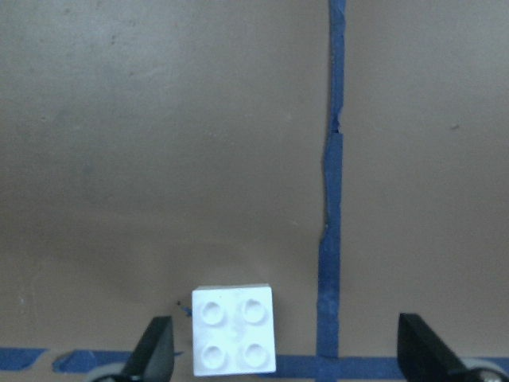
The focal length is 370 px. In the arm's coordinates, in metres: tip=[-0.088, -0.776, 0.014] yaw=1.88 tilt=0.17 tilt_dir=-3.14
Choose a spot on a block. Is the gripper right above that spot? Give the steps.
Block: pixel (232, 316)
Where the gripper would land: (282, 323)
Error right in the picture ≈ -0.022 m
Error up in the picture ≈ 0.009 m
Picture right, in the arm's axes = (cos(yaw), sin(yaw)) = (cos(1.88), sin(1.88)) = (-0.304, 0.953)
Picture up, in the arm's axes = (-sin(yaw), cos(yaw)) = (-0.953, -0.304)
Move = error right · picture right + error up · picture up = -0.022 · (-0.304, 0.953) + 0.009 · (-0.953, -0.304) = (-0.002, -0.024) m
Goal = tip + move = (-0.088, -0.776) + (-0.002, -0.024) = (-0.090, -0.800) m
Distance to move = √((-0.002)² + (-0.024)²) = 0.024 m
Lined up (within 0.02 m)? 0.024 ≥ 0.02, so no
